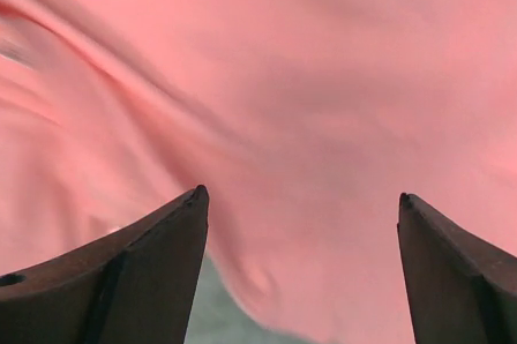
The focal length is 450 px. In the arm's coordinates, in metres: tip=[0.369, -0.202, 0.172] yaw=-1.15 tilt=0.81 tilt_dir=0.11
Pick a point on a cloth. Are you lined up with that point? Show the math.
Cloth: pixel (317, 62)
Going straight down, the gripper lands at: (239, 145)
Gap right in the image ~ 0.052 m
Gap up in the image ~ 0.056 m
Image right, in the arm's axes = (cos(yaw), sin(yaw)) = (cos(-1.15), sin(-1.15)) = (0.408, -0.913)
Image up, in the arm's axes = (-sin(yaw), cos(yaw)) = (0.913, 0.408)
Move = gap right * image right + gap up * image up = 0.052 * (0.408, -0.913) + 0.056 * (0.913, 0.408) = (0.072, -0.025) m
New position = tip + move = (0.369, -0.202) + (0.072, -0.025) = (0.441, -0.227) m
Distance to move = sqrt(0.072**2 + (-0.025)**2) = 0.076 m
Lined up (within 0.02 m)? 0.076 >= 0.02, so no
